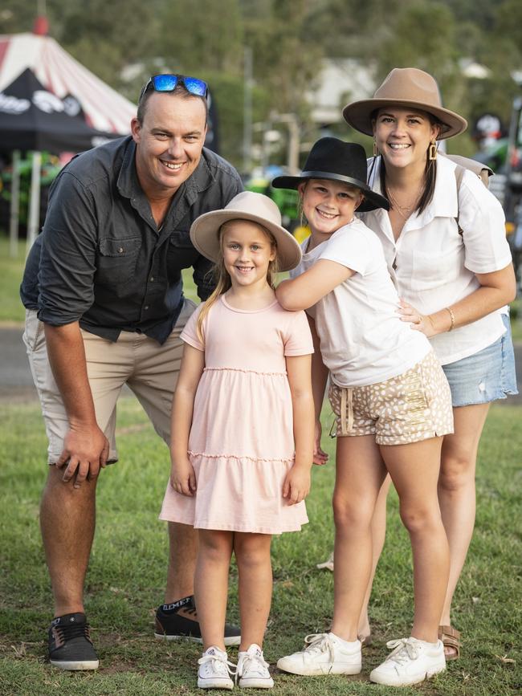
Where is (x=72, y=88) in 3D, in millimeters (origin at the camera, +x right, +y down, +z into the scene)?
(-3009, -4144, 16469)

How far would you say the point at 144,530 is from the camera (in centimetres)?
534

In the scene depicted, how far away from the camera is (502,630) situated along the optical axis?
418 centimetres

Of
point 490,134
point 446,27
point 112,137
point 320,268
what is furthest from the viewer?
point 446,27

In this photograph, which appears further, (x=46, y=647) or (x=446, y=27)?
(x=446, y=27)

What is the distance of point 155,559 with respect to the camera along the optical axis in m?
4.98

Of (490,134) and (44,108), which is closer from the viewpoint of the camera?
(44,108)

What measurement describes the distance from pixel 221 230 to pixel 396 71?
2.88 ft

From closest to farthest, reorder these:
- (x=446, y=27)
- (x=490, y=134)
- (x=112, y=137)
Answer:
(x=112, y=137)
(x=490, y=134)
(x=446, y=27)

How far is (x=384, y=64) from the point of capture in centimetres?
4975

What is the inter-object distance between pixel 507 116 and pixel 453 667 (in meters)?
45.3

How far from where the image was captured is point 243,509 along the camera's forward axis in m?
3.48

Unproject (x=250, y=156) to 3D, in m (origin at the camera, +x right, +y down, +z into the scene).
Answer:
(-0.63, -11.09, 59.56)

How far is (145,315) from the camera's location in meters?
4.02

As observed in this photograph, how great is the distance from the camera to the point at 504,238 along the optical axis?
145 inches

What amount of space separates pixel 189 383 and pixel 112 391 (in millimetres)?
559

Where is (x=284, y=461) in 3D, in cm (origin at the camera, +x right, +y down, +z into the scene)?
(8, 39, 355)

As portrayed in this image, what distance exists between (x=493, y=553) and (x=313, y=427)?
1.84 meters

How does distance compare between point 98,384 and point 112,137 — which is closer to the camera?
point 98,384

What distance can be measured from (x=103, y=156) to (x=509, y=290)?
1566mm

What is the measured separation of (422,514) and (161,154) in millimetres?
1589

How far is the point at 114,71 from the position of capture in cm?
5859

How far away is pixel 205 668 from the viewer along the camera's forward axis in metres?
3.53
